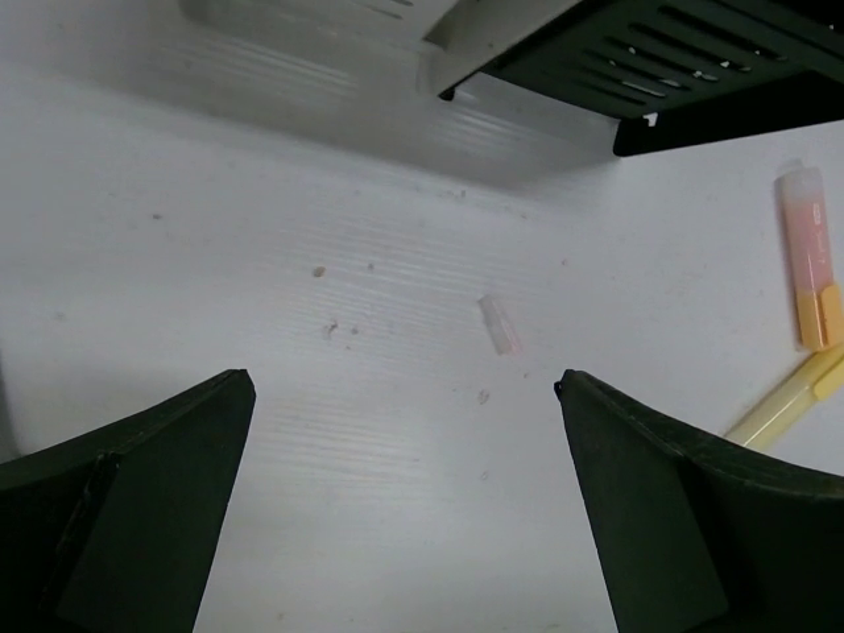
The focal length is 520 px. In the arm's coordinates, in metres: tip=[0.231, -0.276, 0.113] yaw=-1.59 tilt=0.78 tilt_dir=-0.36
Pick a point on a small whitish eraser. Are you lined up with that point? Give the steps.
Small whitish eraser: pixel (496, 322)
Going straight down, the gripper lands at: (345, 324)
Offset right in the image ≈ 0.079 m
Offset up in the image ≈ -0.003 m
Image right, in the arm's axes = (cos(yaw), sin(yaw)) = (cos(-1.59), sin(-1.59)) = (-0.019, -1.000)
Image up, in the arm's axes = (-sin(yaw), cos(yaw)) = (1.000, -0.019)
Move = offset right × image right + offset up × image up = 0.079 × (-0.019, -1.000) + (-0.003) × (1.000, -0.019) = (-0.005, -0.079) m
Goal = tip + move = (0.231, -0.276) + (-0.005, -0.079) = (0.226, -0.355) m
Length of the move = √((-0.005)² + (-0.079)²) = 0.079 m
Lined up (within 0.02 m)? 0.079 ≥ 0.02, so no
